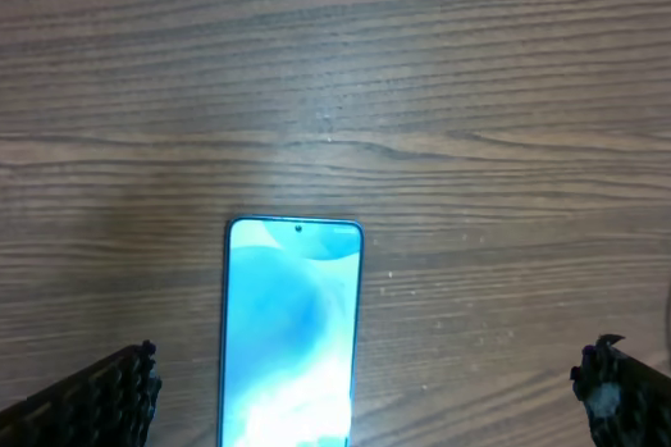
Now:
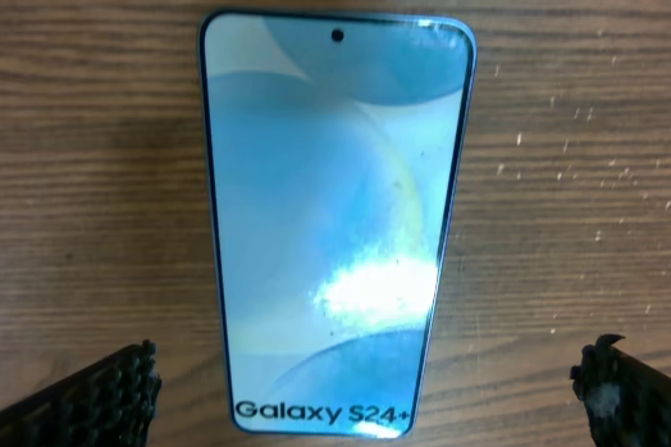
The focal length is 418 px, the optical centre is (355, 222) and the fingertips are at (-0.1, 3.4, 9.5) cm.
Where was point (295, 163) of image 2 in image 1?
[274, 292]
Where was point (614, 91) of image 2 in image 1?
[432, 249]
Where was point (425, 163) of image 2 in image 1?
[343, 289]
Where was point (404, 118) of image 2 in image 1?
[330, 266]
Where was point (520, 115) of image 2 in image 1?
[388, 262]
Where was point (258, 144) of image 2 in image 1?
[254, 282]
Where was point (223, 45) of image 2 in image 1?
[240, 233]
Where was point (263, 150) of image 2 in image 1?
[257, 286]
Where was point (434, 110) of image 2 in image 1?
[346, 262]
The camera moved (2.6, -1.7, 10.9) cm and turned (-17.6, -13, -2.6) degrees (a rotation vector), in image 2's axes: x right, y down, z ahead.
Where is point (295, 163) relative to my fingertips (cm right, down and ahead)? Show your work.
In image 1: (274, 292)
Lens distortion: small
With the camera's turn undone = (274, 292) rotated by (17.6, 13, 2.6) degrees = (371, 160)
Parallax in x = 371 - 295 = 76 px
Pixels from centre = 371 - 355 = 16 px
Depth = (focal length * move right - pixels from centre * move ahead) / parallax = (418 * 2.6 - 16 * 10.9) / 76 = (1086.8 - 174.4) / 76 = 912.4 / 76 = 12.0 cm
Right of the camera = (x - centre x) * depth / focal length = (295 - 355) * 12.0 / 418 = -1.7 cm
Down from the camera = (y - centre y) * depth / focal length = (163 - 222) * 12.0 / 418 = -1.7 cm
Offset = (right, down, depth) - fingertips = (-1.7, -1.7, 12.0) - (-0.1, 3.4, 9.5) = (-1.6, -5.1, 2.5) cm
Between the fingers? no
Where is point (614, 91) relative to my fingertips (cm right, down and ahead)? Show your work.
In image 1: (432, 249)
Lens distortion: small
With the camera's turn undone = (432, 249) rotated by (17.6, 13, 2.6) degrees = (542, 121)
Parallax in x = 542 - 614 = -72 px
Pixels from centre = 542 - 355 = 187 px
Depth = (focal length * move right - pixels from centre * move ahead) / parallax = (418 * 2.6 - 187 * 10.9) / (-72) = (1086.8 - 2038.3) / (-72) = -951.5 / (-72) = 13.2 cm
Right of the camera = (x - centre x) * depth / focal length = (614 - 355) * 13.2 / 418 = 8.2 cm
Down from the camera = (y - centre y) * depth / focal length = (91 - 222) * 13.2 / 418 = -4.1 cm
Offset = (right, down, depth) - fingertips = (8.2, -4.1, 13.2) - (-0.1, 3.4, 9.5) = (8.3, -7.5, 3.7) cm
Between the fingers? no
